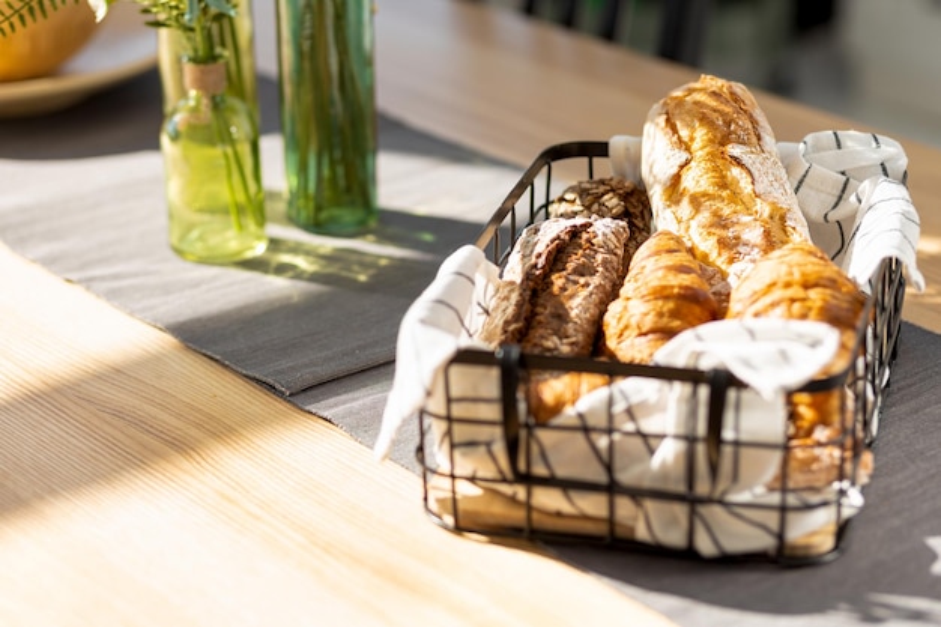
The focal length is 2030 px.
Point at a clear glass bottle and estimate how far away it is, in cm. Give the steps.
Position in the image: (212, 172)
Opposite edges: (202, 63), (221, 262)
Apparent size = sqrt((221 - 202)^2 + (262 - 63)^2) = 200 px
True size ≈ 15.9 cm
Depth = focal length * true size / apparent size = 2030 * 15.9 / 200 = 161.4 cm
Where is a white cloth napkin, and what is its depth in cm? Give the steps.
Position in the image: (660, 403)
Opposite edges: (381, 457), (922, 286)
Apparent size = sqrt((922 - 381)^2 + (457 - 286)^2) = 567 px
True size ≈ 31.7 cm
Depth = focal length * true size / apparent size = 2030 * 31.7 / 567 = 113.5 cm
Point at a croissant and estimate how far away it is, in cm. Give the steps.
Position in the image: (804, 301)
Opposite edges: (786, 245), (833, 424)
Apparent size = sqrt((833 - 786)^2 + (424 - 245)^2) = 185 px
True size ≈ 10.7 cm
Depth = focal length * true size / apparent size = 2030 * 10.7 / 185 = 117.4 cm
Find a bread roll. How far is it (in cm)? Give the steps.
Position in the image: (719, 176)
Opposite edges: (680, 87), (756, 259)
Apparent size = sqrt((756 - 680)^2 + (259 - 87)^2) = 188 px
True size ≈ 13.0 cm
Depth = focal length * true size / apparent size = 2030 * 13.0 / 188 = 140.4 cm
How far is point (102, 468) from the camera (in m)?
1.290
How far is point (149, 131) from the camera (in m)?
1.973
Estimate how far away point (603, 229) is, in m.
1.351
